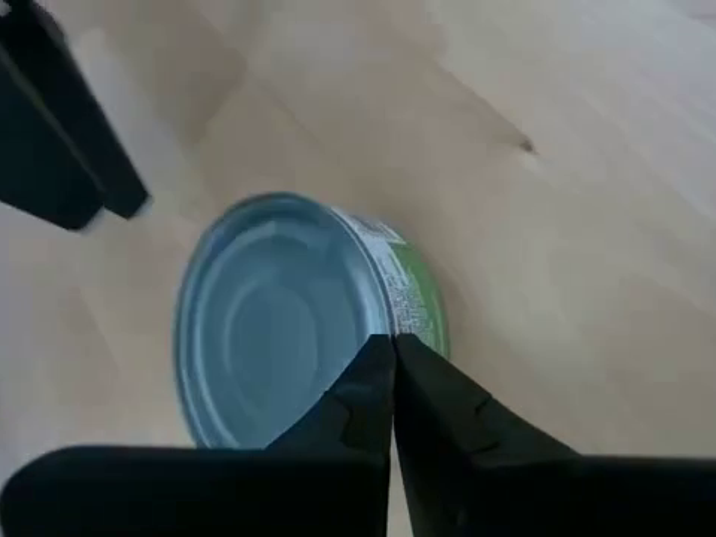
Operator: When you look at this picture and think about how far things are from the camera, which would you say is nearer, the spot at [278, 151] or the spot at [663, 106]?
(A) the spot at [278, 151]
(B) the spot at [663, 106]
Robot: B
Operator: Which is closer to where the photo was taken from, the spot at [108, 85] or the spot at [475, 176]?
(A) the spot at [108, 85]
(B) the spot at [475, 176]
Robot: B
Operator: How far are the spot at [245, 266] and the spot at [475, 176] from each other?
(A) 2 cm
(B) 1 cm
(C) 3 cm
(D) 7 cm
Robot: D
